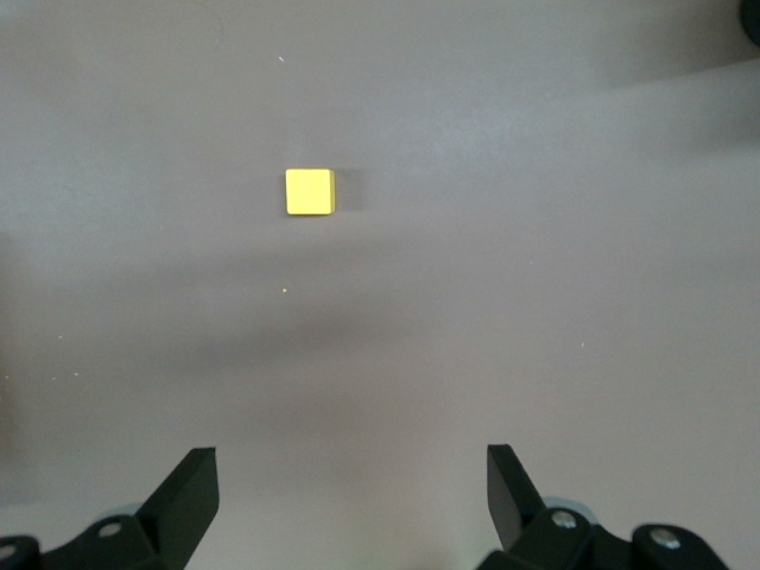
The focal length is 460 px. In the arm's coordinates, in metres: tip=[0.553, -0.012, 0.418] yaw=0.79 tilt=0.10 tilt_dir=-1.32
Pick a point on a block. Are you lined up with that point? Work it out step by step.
Block: pixel (310, 191)
Spot straight below the gripper: (388, 265)
Offset right in the image ~ -0.084 m
Offset up in the image ~ 0.093 m
Image right, in the arm's axes = (cos(yaw), sin(yaw)) = (cos(0.79), sin(0.79)) = (0.704, 0.710)
Image up, in the arm's axes = (-sin(yaw), cos(yaw)) = (-0.710, 0.704)
Move = offset right * image right + offset up * image up = -0.084 * (0.704, 0.710) + 0.093 * (-0.710, 0.704) = (-0.125, 0.006) m
Target = tip + move = (0.553, -0.012) + (-0.125, 0.006) = (0.428, -0.006) m
Length of the move = sqrt((-0.125)**2 + 0.006**2) = 0.125 m
Lined up (within 0.02 m)? 0.125 >= 0.02, so no
